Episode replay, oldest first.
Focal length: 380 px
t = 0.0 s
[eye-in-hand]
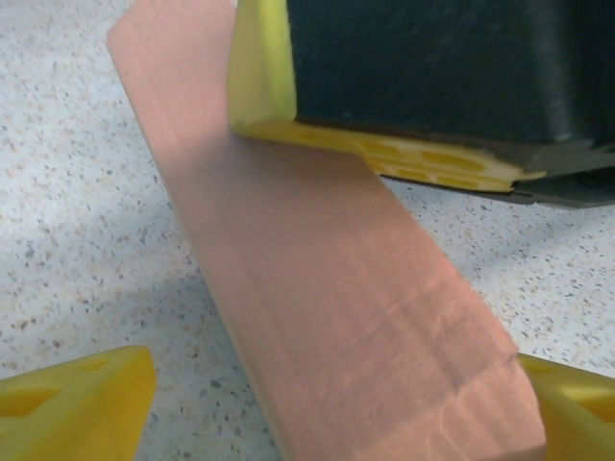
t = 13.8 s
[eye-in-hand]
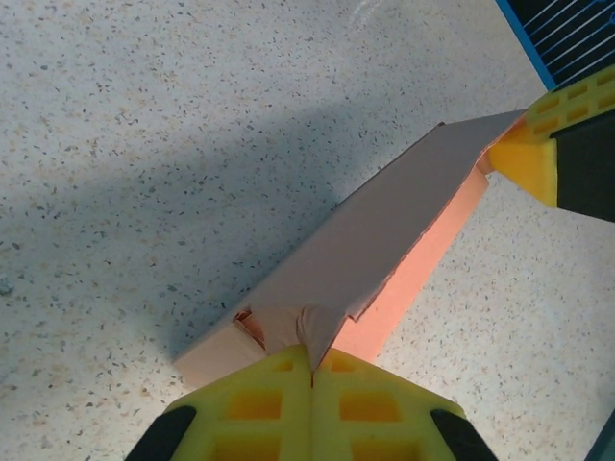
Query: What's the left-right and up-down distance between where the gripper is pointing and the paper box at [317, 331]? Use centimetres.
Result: Move the gripper 0.1 cm to the right and 1.2 cm up.
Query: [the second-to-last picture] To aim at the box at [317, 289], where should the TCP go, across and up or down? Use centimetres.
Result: Just 0.1 cm to the right and 2.8 cm up.
